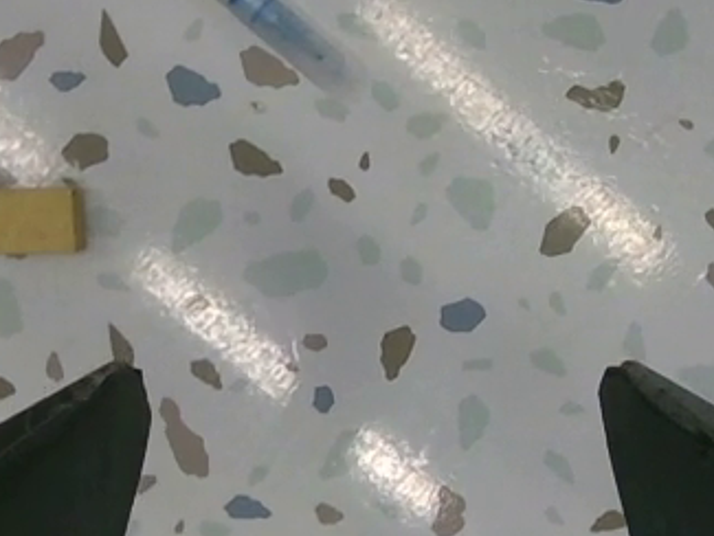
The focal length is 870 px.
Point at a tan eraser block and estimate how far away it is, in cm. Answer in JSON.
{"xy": [23, 220], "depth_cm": 28.6}
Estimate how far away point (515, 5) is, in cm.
28.9
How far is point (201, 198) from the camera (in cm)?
29.7
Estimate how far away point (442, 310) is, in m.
0.303
